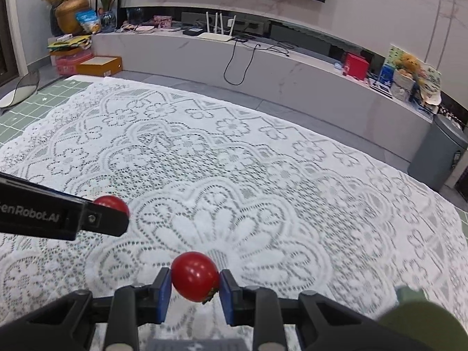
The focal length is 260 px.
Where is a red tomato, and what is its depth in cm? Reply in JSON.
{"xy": [195, 276], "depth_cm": 14.3}
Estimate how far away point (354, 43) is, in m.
1.089
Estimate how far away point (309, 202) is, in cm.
32.3
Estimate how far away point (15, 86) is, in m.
1.736
